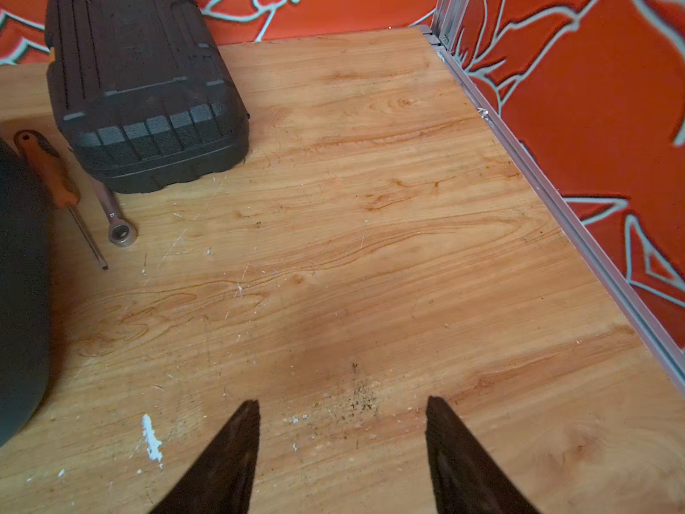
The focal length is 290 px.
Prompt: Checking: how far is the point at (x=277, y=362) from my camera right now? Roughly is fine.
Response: The camera is 8 in from the point at (x=277, y=362).

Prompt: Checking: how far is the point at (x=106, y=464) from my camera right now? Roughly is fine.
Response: The camera is 7 in from the point at (x=106, y=464).

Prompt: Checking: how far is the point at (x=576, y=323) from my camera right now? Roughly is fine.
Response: The camera is 9 in from the point at (x=576, y=323).

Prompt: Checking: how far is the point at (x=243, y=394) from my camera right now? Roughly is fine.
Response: The camera is 8 in from the point at (x=243, y=394).

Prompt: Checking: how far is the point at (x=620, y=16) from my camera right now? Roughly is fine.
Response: The camera is 11 in from the point at (x=620, y=16).

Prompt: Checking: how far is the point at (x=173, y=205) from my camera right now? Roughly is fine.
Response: The camera is 10 in from the point at (x=173, y=205).

